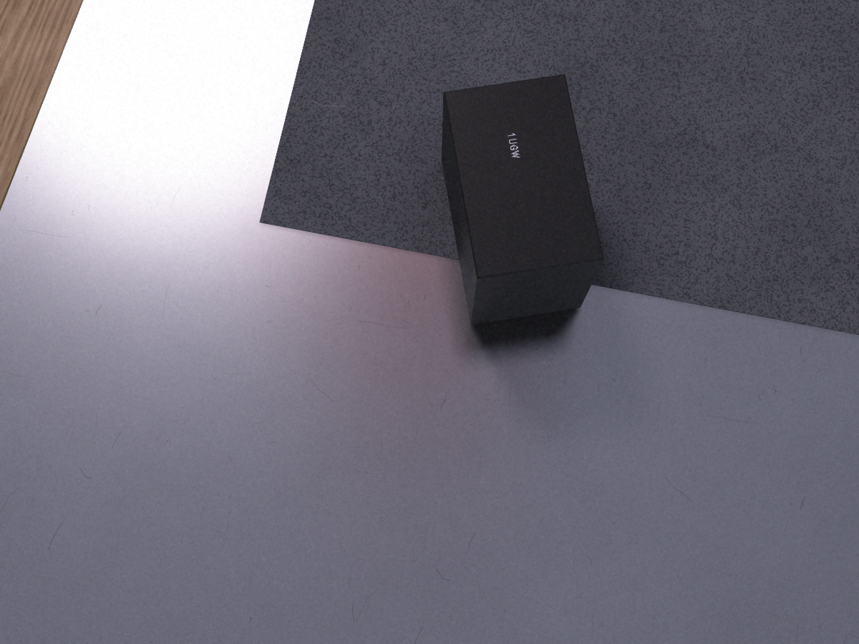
depth reading for the box at column 519, row 199 - 53.6 centimetres.
the spot at pixel column 453, row 189 camera depth - 58.3 centimetres.
the spot at pixel column 453, row 189 distance from the box at column 519, row 199 - 5.6 centimetres.
